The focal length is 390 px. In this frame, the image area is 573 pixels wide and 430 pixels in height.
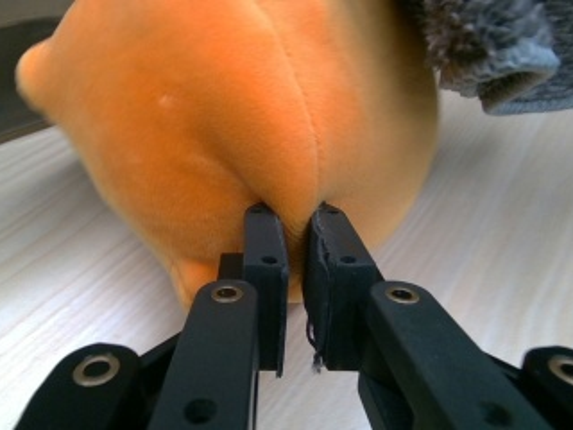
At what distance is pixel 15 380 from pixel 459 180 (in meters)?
0.226

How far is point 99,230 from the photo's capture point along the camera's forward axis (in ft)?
0.548

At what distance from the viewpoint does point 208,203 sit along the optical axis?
0.334ft

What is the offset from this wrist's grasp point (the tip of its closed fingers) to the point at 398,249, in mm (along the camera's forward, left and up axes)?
(72, -51, -9)

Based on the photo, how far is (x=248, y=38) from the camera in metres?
0.087

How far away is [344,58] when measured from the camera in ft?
0.387

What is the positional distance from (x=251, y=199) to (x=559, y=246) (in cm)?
17.8

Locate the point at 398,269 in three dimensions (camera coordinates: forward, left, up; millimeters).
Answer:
(179, -50, -25)

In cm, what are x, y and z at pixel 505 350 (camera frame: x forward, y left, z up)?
(16.2, -8.8, -5.4)

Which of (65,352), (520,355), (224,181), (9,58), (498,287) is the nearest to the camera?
(224,181)

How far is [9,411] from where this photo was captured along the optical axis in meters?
0.119

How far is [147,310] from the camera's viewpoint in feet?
0.486

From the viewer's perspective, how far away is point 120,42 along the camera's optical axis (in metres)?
0.094

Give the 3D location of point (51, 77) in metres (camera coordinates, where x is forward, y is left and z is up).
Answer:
(0.118, 0.075, 0.044)

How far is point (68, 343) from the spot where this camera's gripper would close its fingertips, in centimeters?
9.2

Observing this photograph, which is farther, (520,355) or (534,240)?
(534,240)

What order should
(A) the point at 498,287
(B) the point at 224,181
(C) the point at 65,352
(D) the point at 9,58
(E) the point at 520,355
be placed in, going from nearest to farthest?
(B) the point at 224,181, (C) the point at 65,352, (E) the point at 520,355, (A) the point at 498,287, (D) the point at 9,58

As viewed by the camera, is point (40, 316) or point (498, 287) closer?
point (40, 316)

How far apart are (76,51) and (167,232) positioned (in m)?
0.057

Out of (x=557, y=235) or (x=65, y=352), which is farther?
(x=557, y=235)

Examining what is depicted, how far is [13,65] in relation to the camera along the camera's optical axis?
23.1 cm

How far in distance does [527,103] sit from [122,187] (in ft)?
0.537

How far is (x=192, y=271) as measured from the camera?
0.116 meters

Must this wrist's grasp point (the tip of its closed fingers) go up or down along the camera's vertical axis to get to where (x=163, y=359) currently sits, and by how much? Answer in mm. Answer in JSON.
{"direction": "down", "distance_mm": 17}

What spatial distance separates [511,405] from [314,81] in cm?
7.6

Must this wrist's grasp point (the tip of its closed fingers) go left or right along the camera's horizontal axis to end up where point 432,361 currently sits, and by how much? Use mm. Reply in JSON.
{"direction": "right", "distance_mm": 19}

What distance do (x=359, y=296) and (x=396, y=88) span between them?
8.4 centimetres
